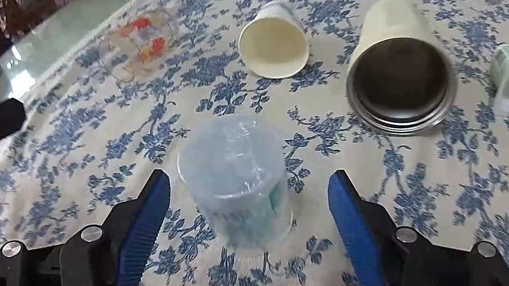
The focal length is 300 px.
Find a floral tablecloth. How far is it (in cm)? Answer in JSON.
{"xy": [489, 210], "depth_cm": 15.8}
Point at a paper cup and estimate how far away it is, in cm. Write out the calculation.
Position in the image: (274, 47)
Opposite edges: (256, 13), (289, 77)
Span in pixels = √((289 − 256)² + (77 − 13)²) = 72 px
True span ≈ 7.6 cm
Distance = focal length × true span / span in pixels = 300 × 7.6 / 72 = 31.7 cm
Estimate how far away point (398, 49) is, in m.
0.216
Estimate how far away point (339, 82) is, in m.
0.294
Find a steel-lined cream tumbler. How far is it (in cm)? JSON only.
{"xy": [399, 66], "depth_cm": 22.9}
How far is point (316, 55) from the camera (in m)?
0.337
